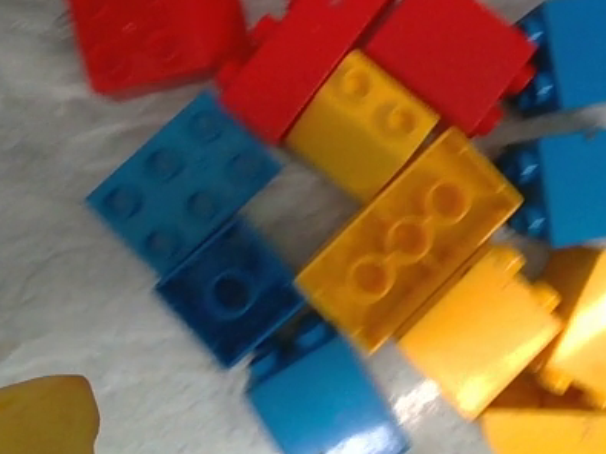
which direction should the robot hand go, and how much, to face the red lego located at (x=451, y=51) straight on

right: 2cm, up: 3cm

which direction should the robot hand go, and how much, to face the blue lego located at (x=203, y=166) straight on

left: 5cm, up: 0cm

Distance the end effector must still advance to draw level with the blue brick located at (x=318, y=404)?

~5cm

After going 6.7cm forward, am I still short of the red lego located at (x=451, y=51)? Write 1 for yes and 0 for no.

1

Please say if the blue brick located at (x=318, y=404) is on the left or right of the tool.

left

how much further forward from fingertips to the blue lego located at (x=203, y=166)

~9cm

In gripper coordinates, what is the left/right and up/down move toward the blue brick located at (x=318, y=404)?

left: 2cm, down: 5cm

